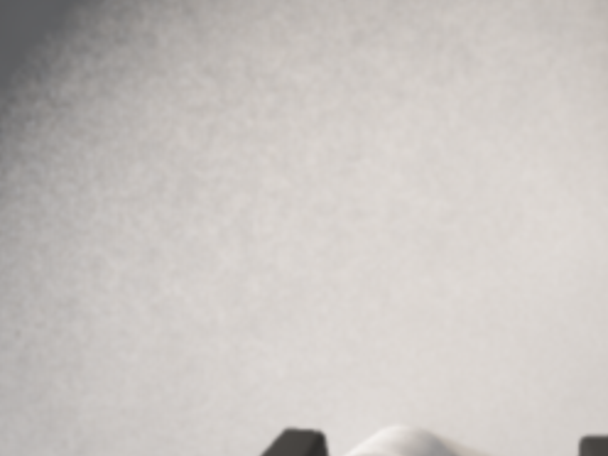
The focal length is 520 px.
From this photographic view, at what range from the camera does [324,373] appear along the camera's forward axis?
15.8cm

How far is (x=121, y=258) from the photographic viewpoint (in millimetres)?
196

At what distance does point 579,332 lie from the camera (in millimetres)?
133

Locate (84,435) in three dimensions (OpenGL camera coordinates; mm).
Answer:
(-93, -76, -189)

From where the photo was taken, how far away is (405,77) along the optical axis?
0.558ft

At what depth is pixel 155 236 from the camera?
7.55 inches

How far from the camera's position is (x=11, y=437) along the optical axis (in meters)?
0.205

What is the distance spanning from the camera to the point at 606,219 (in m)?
0.136

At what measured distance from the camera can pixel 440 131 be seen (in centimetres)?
16.1

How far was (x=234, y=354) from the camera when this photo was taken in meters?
0.170
